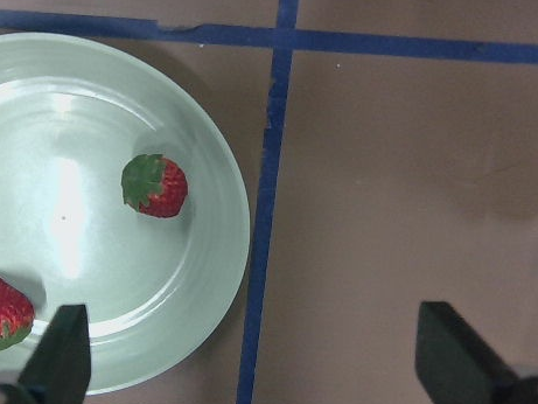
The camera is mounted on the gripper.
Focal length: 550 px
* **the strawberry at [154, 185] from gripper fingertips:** 5 inches
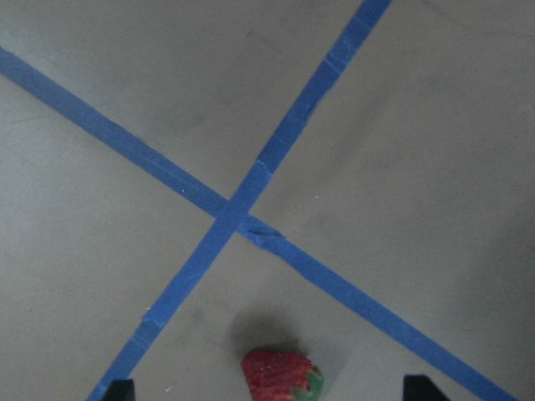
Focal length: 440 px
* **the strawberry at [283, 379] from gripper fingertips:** 1 inch
